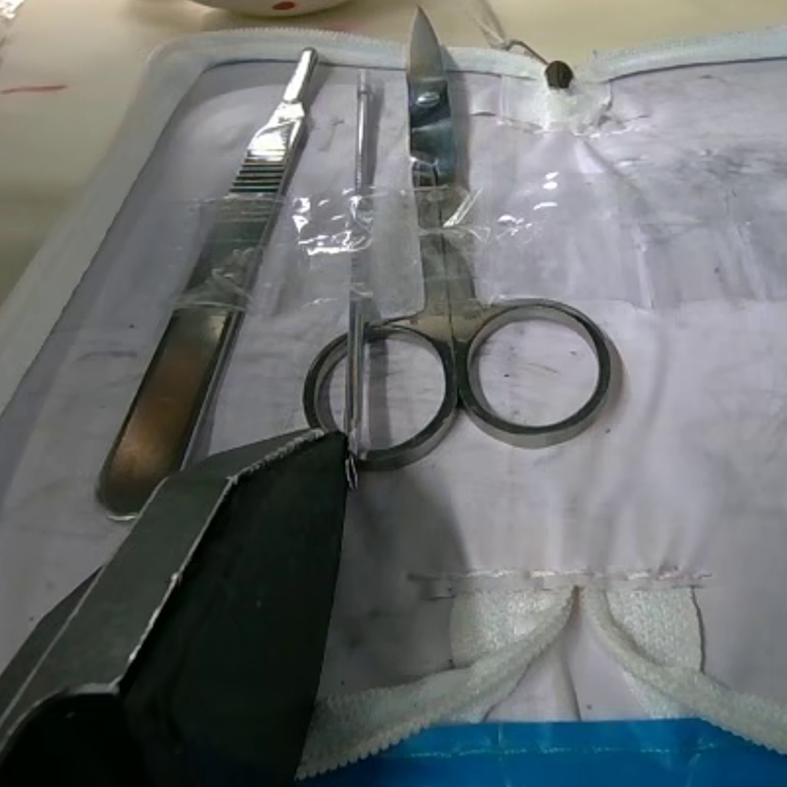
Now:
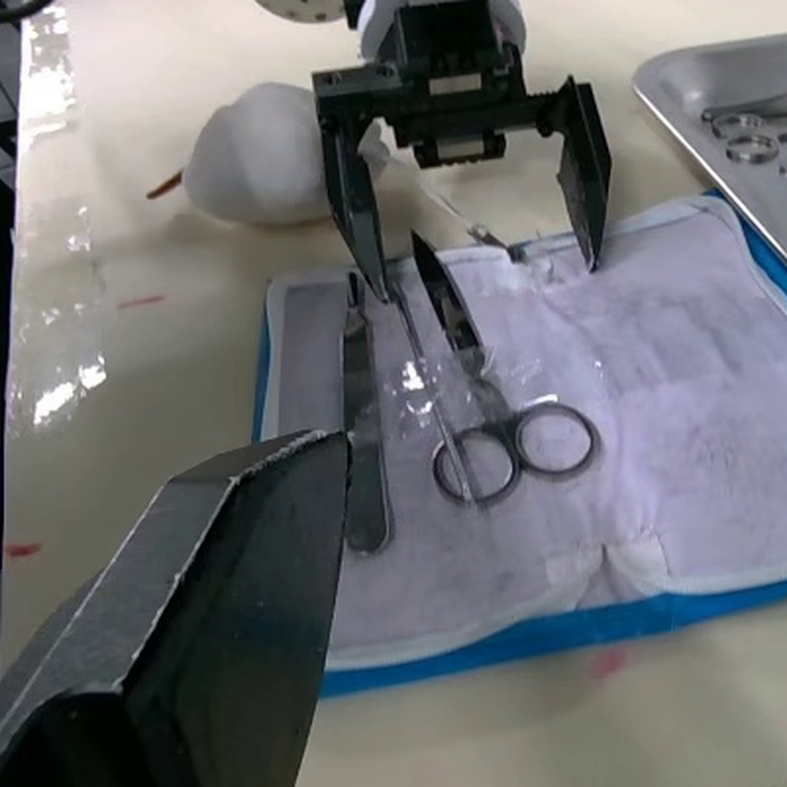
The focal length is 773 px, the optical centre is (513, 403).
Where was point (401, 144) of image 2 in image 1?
out of view
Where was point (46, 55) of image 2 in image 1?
out of view
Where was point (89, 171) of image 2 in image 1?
out of view
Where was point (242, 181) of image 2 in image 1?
out of view
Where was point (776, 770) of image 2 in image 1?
out of view
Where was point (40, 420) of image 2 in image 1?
out of view
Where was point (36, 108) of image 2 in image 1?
out of view
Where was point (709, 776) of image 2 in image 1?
out of view
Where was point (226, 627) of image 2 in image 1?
on the gripper
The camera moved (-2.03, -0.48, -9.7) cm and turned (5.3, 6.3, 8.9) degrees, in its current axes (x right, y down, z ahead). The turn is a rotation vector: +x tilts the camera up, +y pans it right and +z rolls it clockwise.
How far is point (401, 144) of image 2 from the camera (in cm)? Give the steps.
In image 1: out of view, so can't triangulate
Depth by eye ≈ 30.6 cm
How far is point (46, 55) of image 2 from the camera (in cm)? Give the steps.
In image 1: out of view, so can't triangulate
Depth by eye ≈ 52.0 cm
